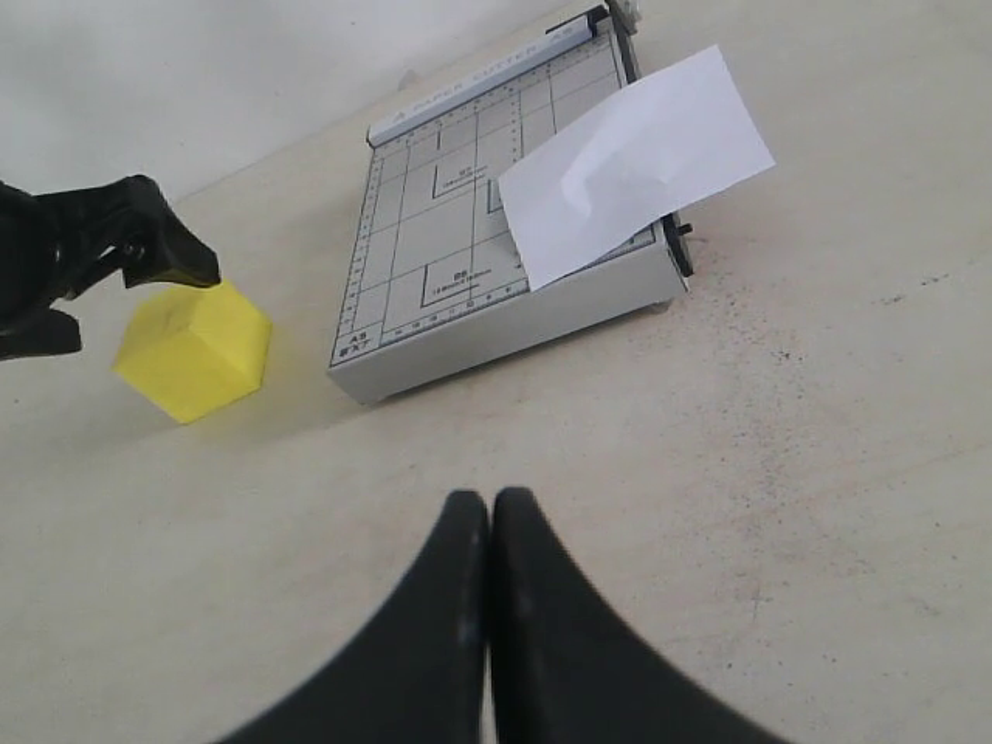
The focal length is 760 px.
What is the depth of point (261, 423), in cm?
45.1
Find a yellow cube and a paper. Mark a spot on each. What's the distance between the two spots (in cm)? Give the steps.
Yellow cube: pixel (194, 347), depth ≈ 44.5 cm
Paper: pixel (673, 138), depth ≈ 35.5 cm
Offset in the image plane ≈ 27.5 cm
Depth offset = 44.5 - 35.5 = 9.0 cm
Straight-line distance = √(offset in the image plane² + depth offset²) = √(27.5² + 9.0²) = 28.9 cm
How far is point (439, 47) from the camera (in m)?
0.638
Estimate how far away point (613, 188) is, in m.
0.354
